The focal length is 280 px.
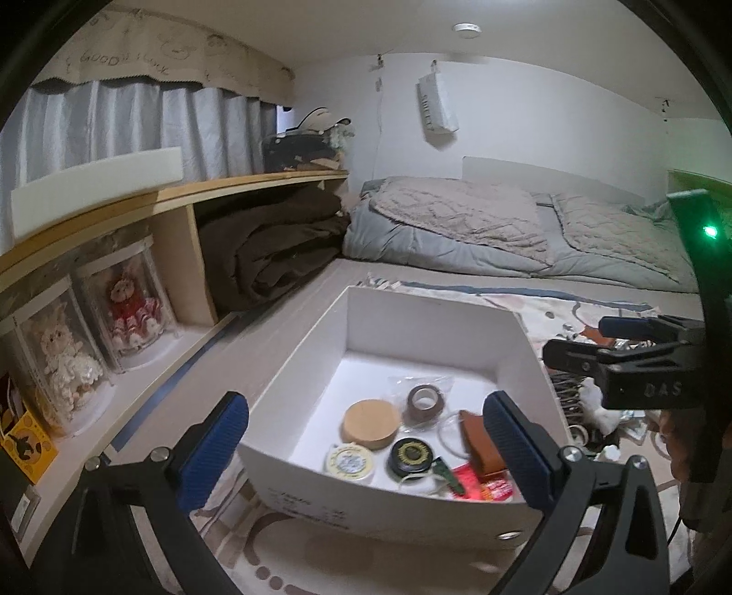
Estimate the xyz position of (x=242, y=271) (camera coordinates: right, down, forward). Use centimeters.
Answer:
(-22.2, -7.9, 48.2)

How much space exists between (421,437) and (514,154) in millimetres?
1351

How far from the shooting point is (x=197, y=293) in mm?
493

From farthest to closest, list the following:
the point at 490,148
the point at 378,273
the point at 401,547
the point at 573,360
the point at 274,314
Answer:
the point at 490,148 > the point at 378,273 > the point at 274,314 > the point at 401,547 > the point at 573,360

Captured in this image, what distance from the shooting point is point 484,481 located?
0.251 metres

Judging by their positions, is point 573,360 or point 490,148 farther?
point 490,148

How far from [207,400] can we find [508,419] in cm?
42.5

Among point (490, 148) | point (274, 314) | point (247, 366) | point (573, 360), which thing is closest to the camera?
point (573, 360)

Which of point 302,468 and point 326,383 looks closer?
point 302,468

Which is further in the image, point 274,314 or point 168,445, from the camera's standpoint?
point 274,314

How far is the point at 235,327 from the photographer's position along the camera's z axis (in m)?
0.572

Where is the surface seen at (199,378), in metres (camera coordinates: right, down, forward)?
(-0.285, 0.111, 0.423)

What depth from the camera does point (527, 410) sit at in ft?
0.900

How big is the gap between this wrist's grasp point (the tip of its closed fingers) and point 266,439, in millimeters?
151

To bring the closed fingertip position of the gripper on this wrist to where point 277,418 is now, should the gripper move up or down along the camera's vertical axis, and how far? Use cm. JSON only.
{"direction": "down", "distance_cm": 6.4}

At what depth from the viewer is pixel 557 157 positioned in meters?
0.989

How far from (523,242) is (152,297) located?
1097 mm

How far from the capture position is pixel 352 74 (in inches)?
40.26

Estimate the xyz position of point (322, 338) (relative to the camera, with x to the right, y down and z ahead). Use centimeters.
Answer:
(-5.1, 3.0, 35.1)

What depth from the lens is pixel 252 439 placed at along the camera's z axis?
0.656 feet

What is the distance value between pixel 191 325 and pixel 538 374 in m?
0.620

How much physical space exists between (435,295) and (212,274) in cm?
50.2

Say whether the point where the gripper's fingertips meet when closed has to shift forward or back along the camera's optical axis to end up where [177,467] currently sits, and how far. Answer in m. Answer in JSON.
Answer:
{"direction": "back", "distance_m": 0.072}

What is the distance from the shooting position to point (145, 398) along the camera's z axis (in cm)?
34.5

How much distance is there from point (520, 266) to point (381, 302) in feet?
2.259

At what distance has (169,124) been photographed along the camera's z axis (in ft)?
1.822

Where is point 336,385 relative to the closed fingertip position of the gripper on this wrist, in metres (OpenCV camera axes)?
(-0.040, 0.069, 0.272)
